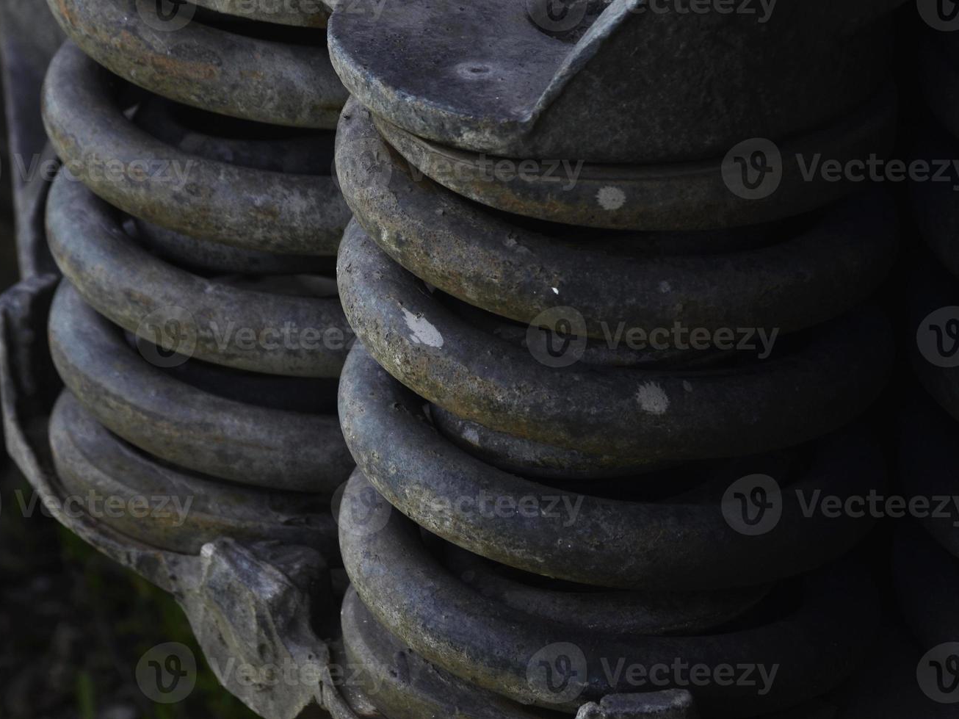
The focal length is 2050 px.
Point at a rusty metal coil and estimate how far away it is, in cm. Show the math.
Pixel: (614, 261)
Endpoints: (358, 217), (871, 287)
Span in pixels = √((871 - 358)² + (287 - 217)²) = 518 px
Real span ≈ 20.0 cm
Distance = focal length × real span / span in pixels = 2050 × 20.0 / 518 = 79.2 cm
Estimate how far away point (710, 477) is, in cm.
86.6
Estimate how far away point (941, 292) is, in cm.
91.1
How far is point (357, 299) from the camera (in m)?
0.832
